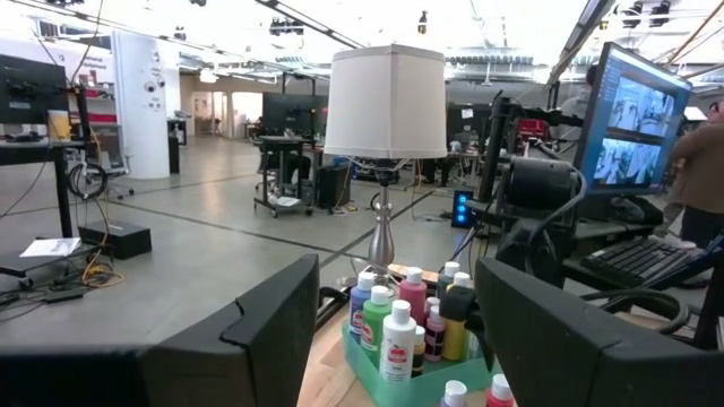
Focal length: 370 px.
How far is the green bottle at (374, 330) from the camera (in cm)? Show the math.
Physical size: about 11.5 cm
Edge pixels: (372, 360), (379, 286)
Apparent size = sqrt((379 - 372)^2 + (360 - 286)^2) = 74 px
Depth = focal length * physical size / apparent size = 370 * 11.5 / 74 = 57.5 cm
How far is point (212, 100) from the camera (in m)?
5.587
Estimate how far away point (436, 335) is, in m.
0.606
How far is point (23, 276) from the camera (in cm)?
211.2
